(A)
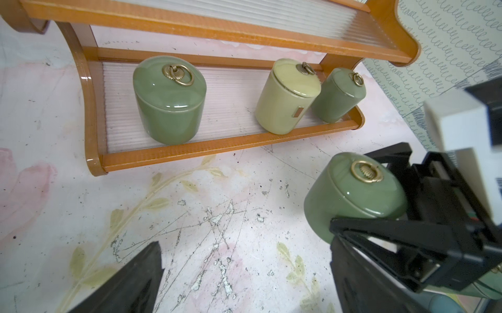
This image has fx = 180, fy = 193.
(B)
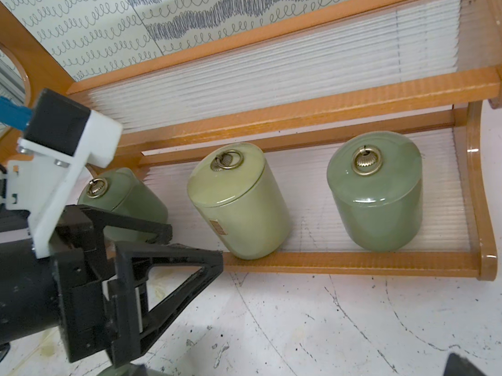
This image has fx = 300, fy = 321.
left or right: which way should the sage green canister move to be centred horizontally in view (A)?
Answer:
right
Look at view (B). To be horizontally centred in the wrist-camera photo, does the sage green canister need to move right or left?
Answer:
left
